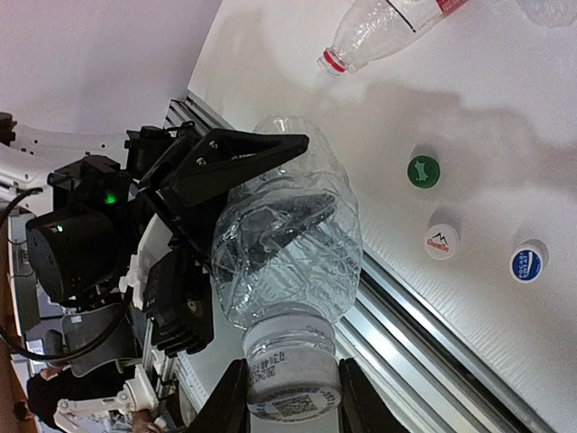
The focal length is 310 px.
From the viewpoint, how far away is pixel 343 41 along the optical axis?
276 millimetres

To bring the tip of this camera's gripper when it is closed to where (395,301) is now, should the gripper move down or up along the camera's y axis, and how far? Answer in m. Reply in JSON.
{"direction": "down", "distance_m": 0.036}

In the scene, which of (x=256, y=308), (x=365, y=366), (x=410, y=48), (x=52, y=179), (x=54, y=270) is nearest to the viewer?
(x=256, y=308)

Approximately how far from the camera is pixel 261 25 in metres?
0.44

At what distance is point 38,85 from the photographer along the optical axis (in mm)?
438

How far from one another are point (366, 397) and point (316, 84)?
36.1cm

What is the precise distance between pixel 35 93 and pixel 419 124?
2.255ft

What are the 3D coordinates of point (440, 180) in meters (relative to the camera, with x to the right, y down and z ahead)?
(0.138, -0.031, 0.258)

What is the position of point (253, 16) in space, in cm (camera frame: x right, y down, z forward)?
(-6.2, -34.1, 45.2)

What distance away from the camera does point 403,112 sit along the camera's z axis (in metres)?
0.28

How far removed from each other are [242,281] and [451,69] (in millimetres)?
268

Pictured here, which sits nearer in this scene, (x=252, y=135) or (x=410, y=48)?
(x=252, y=135)

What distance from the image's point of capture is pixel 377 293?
1.016 ft

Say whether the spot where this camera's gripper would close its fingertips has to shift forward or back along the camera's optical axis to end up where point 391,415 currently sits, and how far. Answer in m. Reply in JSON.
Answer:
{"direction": "back", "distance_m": 0.034}

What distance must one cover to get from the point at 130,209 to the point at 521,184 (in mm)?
320

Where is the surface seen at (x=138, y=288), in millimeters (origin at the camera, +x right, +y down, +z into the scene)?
(-80, 39, 146)

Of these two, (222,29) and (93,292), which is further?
(222,29)

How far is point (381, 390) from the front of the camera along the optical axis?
0.30m

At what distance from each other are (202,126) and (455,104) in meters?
0.45

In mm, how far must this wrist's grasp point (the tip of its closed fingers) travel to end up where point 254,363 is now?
17

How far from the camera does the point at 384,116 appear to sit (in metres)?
0.30

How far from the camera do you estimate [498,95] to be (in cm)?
21.3

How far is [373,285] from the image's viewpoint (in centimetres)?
31.3

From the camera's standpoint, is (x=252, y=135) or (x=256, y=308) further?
(x=252, y=135)

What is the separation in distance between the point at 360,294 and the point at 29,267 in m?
0.93

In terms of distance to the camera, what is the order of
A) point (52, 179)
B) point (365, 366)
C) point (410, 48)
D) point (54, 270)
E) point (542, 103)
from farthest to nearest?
1. point (365, 366)
2. point (410, 48)
3. point (52, 179)
4. point (542, 103)
5. point (54, 270)

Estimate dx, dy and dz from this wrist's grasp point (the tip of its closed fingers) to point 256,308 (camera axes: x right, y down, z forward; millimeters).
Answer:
(-14, -18, 16)
